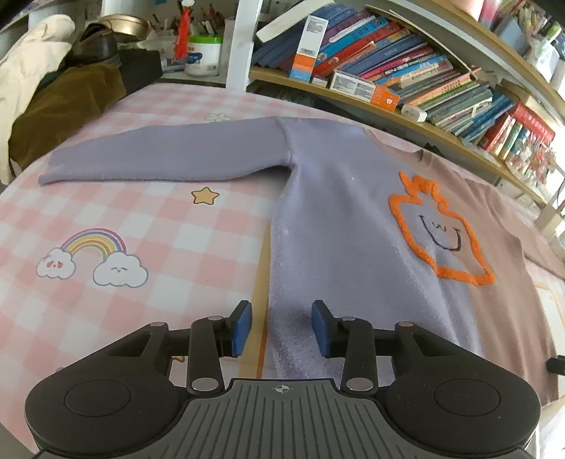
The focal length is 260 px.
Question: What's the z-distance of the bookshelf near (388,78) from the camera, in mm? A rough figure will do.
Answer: Estimated at 455 millimeters.

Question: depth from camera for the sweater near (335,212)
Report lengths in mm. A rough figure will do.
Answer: Roughly 234 millimeters from the viewpoint.

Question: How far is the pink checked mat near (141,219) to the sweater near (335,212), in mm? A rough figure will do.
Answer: About 170 millimeters, straight-line.

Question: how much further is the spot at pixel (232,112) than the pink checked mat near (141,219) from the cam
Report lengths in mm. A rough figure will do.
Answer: The spot at pixel (232,112) is 172 millimeters farther back.

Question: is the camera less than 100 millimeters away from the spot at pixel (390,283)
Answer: Nope

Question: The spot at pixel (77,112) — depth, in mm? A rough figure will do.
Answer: Approximately 253 millimeters.

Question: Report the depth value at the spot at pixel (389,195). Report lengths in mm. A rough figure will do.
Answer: Estimated at 289 millimeters.

